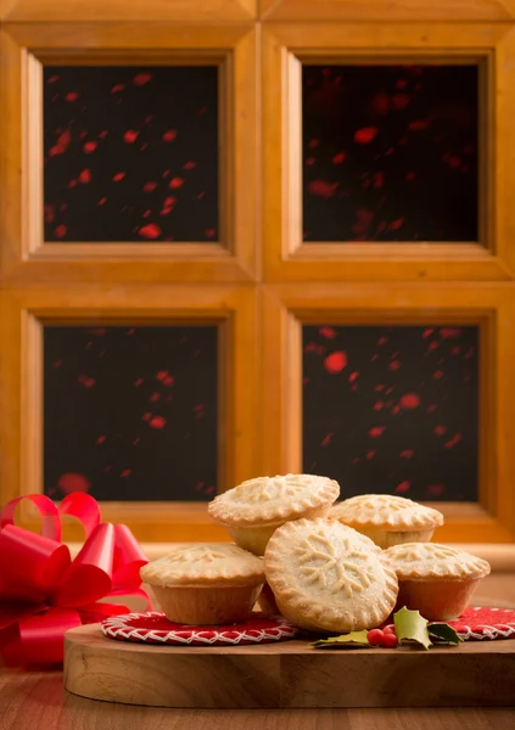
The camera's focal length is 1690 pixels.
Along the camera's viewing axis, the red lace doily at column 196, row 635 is 0.861 m out.
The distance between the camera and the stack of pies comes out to 0.872 m.
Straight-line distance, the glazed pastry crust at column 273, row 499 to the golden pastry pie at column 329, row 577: 0.065 m.
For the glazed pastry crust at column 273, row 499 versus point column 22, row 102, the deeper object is point column 22, row 102.
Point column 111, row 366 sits 1.358 m from the camera.
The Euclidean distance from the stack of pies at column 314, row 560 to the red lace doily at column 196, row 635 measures 0.072 m.
